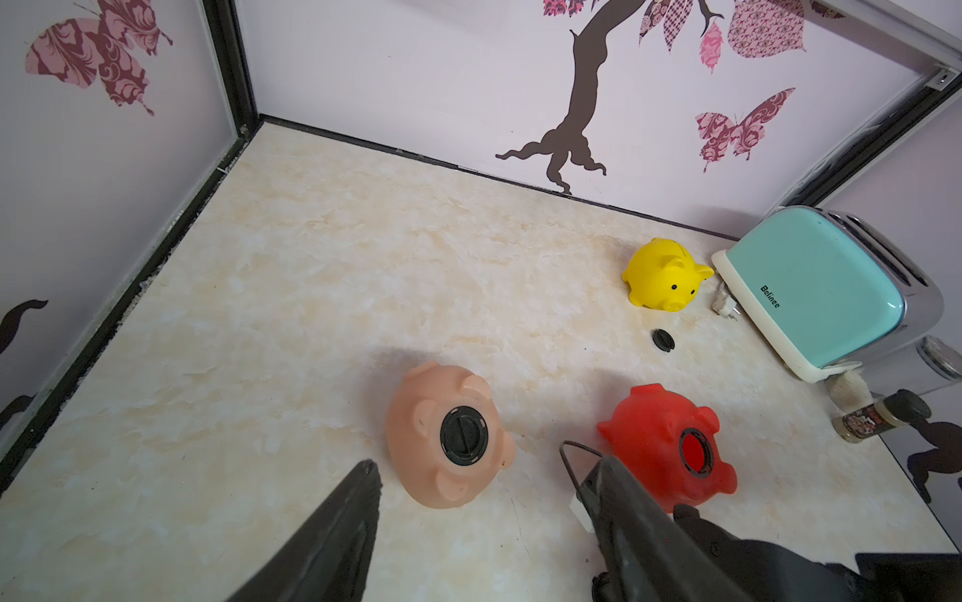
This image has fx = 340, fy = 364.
How wide is the peach piggy bank near (415, 416), so I know how far to open the claw? Measure in cm.
=> 9.9
need distance the toaster near (811, 291) to the yellow piggy bank near (662, 281)
Measure in cm.
=> 28.3
Give me the width of the fitted plug near (463, 434), please. Measure in cm.
=> 4.2
What is the distance between the loose plug near (664, 339) and the red piggy bank near (650, 432), measured point to point? Measure in cm.
=> 24.8
